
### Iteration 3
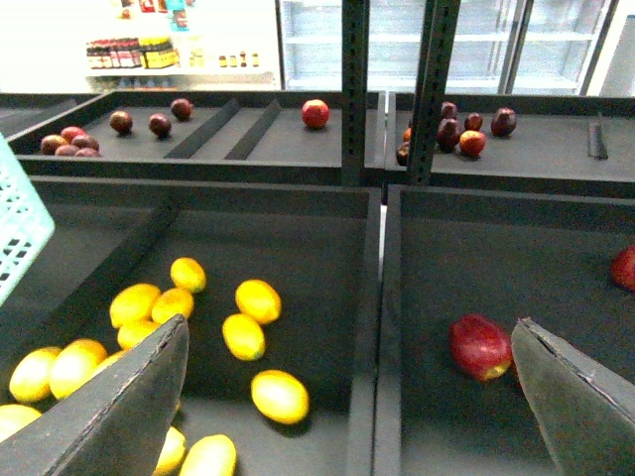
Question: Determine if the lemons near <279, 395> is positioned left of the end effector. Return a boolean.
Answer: True


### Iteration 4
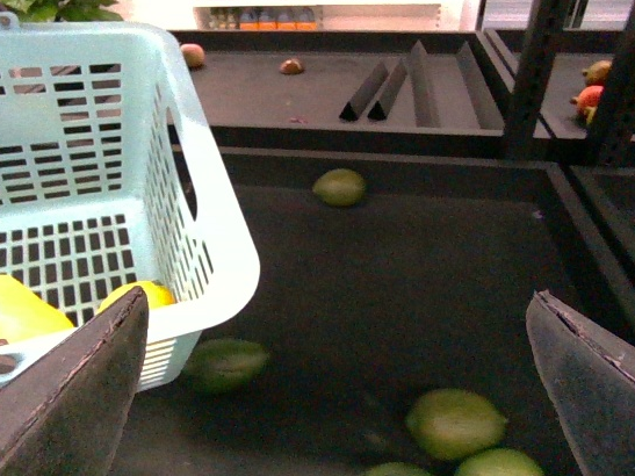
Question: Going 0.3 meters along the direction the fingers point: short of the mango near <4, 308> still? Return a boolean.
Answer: False

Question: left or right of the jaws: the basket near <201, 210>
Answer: left

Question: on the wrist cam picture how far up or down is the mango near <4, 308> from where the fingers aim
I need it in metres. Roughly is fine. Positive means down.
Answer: 0.17

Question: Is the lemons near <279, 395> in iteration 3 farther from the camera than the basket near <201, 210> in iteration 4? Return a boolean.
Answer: True

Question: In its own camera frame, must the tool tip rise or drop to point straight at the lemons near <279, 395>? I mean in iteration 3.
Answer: down

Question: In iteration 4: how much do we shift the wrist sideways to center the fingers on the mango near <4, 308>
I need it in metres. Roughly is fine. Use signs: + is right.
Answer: -0.23

